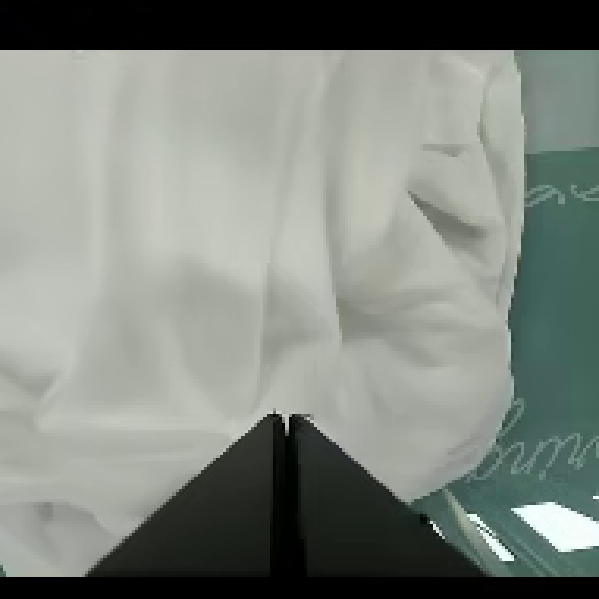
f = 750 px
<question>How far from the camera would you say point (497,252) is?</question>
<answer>about 33.1 cm</answer>
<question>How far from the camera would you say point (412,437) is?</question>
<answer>about 33.3 cm</answer>
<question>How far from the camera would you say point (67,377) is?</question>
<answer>about 29.2 cm</answer>
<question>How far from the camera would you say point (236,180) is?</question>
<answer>about 29.8 cm</answer>
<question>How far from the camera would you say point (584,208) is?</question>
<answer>about 33.8 cm</answer>
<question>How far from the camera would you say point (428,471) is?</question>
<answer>about 33.4 cm</answer>
